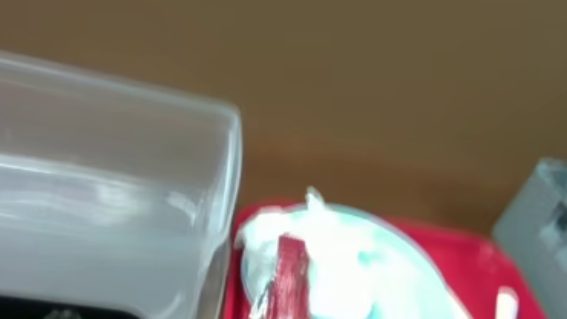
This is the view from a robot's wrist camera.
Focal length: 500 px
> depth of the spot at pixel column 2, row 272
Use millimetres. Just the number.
369
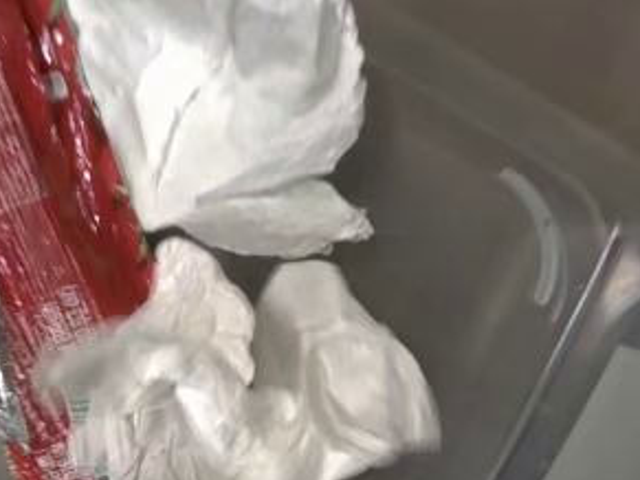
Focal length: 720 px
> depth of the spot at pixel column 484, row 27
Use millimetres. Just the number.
203
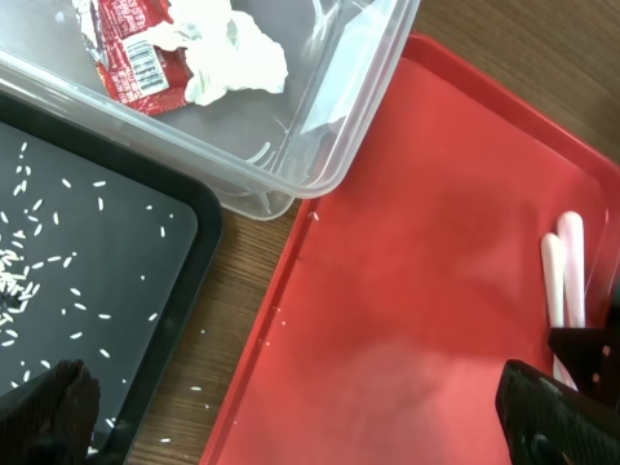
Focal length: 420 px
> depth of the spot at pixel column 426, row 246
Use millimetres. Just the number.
326
